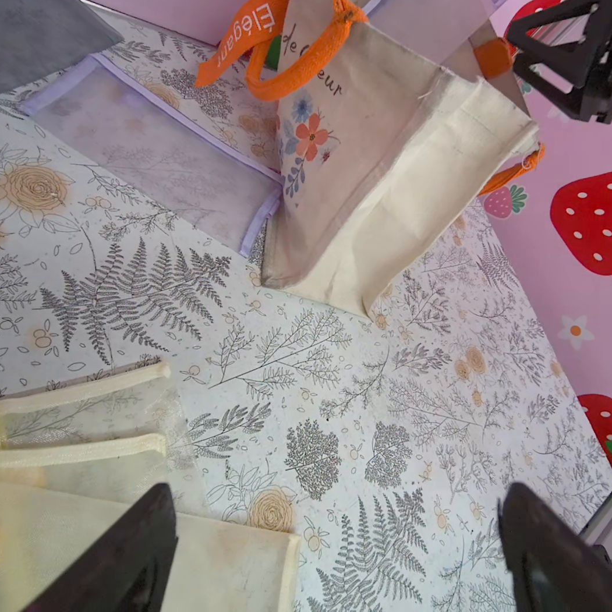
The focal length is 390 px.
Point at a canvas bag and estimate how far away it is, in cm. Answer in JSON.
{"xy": [399, 133], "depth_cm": 29.9}
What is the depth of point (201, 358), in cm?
33.8
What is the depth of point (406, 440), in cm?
42.0
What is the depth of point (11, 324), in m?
0.274
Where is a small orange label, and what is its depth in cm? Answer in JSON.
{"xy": [259, 21], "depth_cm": 38.6}
